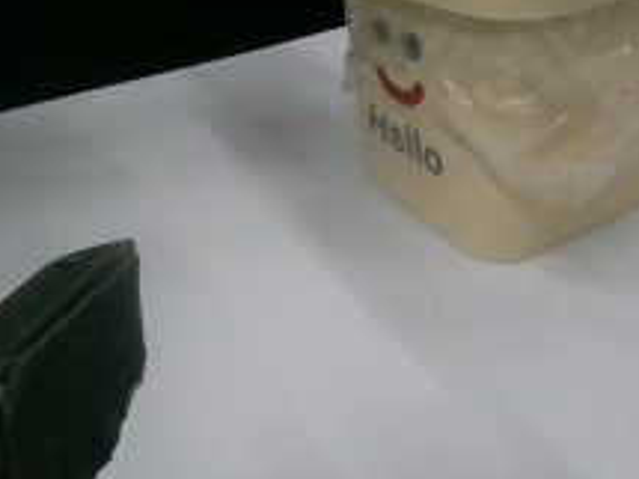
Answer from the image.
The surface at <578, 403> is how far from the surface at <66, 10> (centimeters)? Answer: 73.0 cm
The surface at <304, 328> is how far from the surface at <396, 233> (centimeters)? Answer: 9.1 cm
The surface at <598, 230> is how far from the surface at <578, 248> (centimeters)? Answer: 2.3 cm
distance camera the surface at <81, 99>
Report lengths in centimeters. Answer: 58.7 cm
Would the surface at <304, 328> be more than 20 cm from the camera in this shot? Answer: yes
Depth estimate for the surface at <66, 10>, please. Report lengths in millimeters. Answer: 770 mm
